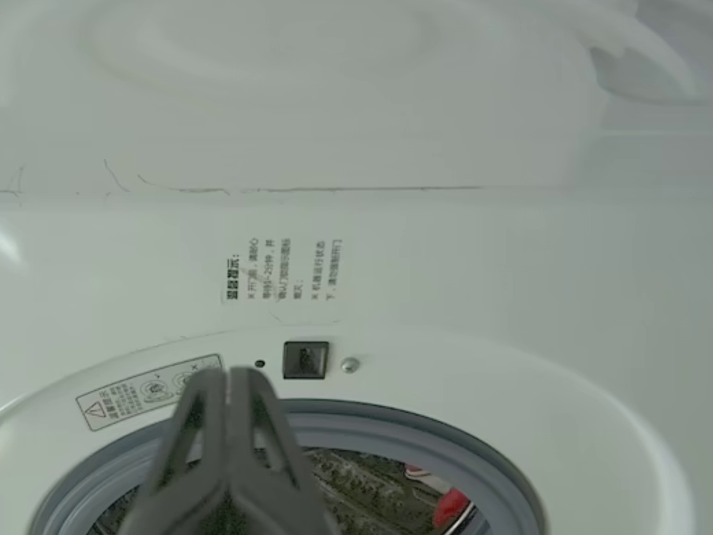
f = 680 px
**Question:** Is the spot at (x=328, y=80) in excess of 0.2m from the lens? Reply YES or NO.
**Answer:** YES.

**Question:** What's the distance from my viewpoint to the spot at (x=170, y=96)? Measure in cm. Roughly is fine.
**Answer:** Roughly 34cm.

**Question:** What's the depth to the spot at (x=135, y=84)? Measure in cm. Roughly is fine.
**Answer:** Roughly 36cm.

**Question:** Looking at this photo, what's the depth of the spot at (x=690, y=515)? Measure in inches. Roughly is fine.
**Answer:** Roughly 16in.

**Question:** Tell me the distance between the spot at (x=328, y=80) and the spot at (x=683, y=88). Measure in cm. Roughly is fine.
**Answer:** Roughly 19cm.

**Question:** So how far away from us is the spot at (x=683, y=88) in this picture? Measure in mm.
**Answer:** Roughly 410mm.

